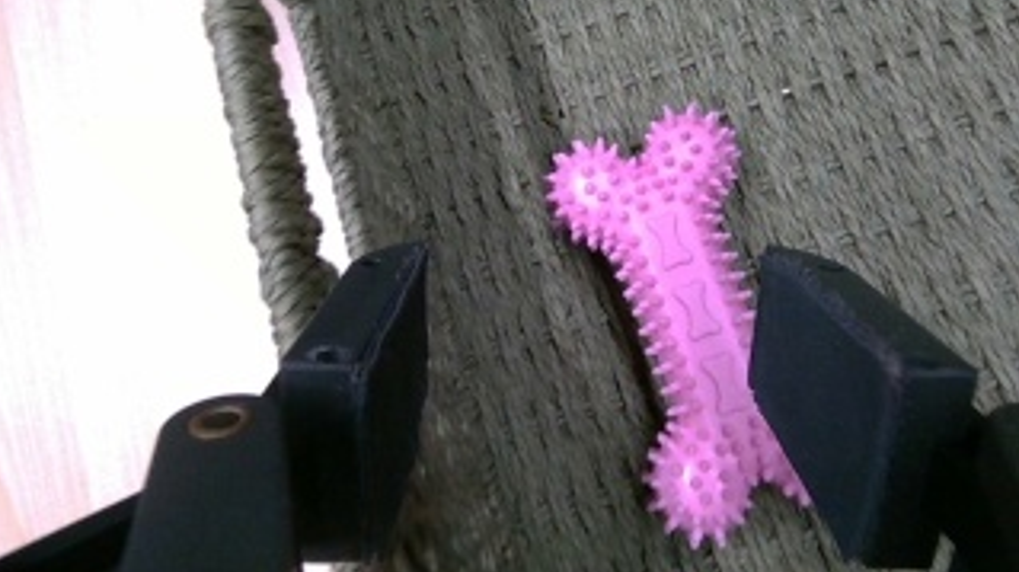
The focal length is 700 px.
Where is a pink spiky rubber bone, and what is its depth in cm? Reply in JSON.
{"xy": [634, 202], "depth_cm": 20.0}
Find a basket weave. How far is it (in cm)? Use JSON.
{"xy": [924, 14], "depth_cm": 22.5}
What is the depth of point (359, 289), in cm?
8.6
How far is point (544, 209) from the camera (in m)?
0.232
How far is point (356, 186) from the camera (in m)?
0.171
